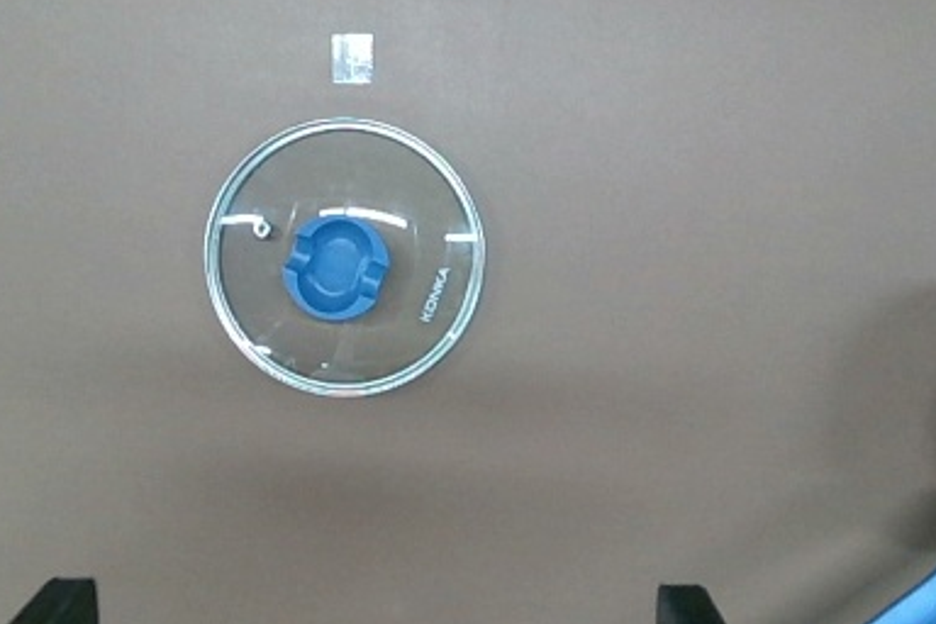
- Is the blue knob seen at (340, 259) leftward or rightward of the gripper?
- For the blue knob seen at (340, 259), it's left.
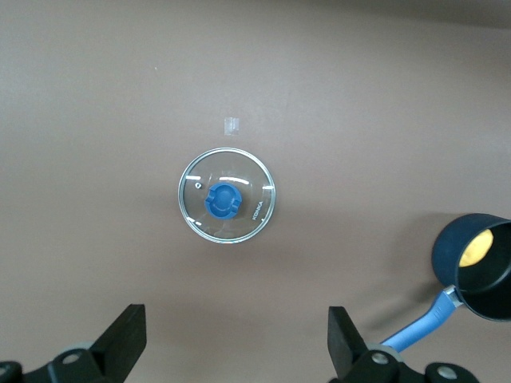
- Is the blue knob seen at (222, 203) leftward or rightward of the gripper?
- For the blue knob seen at (222, 203), it's left.
